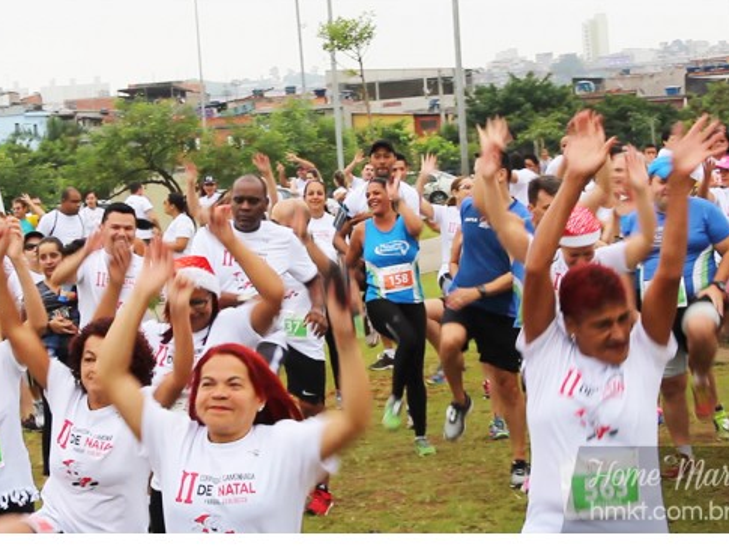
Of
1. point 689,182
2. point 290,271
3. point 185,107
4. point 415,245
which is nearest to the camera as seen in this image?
point 689,182

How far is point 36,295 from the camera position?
6297mm

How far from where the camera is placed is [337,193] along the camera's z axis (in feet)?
49.3

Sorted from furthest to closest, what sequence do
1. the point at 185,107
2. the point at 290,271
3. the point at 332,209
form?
the point at 185,107 → the point at 332,209 → the point at 290,271

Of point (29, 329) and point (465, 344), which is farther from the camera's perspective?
point (465, 344)

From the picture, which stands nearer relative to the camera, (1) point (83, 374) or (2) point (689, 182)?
(2) point (689, 182)

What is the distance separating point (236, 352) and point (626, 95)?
2156 centimetres

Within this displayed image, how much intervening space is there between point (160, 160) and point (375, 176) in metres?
15.1

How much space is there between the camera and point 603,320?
408 cm

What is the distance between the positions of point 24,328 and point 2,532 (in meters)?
0.81

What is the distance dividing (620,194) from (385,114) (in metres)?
44.1

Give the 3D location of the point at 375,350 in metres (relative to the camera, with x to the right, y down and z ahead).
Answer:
(0.10, 0.75, 13.59)

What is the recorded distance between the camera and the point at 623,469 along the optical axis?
414cm

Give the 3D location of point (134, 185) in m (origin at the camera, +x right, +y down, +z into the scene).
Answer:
(-2.77, -1.06, 16.76)

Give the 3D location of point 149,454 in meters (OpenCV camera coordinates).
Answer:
(-0.65, 0.55, 4.24)

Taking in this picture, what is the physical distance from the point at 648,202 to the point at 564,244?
521mm

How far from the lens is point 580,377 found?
4111 millimetres

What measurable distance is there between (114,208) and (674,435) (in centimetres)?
338

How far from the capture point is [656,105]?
26731mm

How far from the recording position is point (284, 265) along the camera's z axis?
744 cm

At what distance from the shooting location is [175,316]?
15.2 ft

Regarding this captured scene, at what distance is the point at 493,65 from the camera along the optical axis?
14.9 m

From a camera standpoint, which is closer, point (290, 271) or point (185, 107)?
point (290, 271)
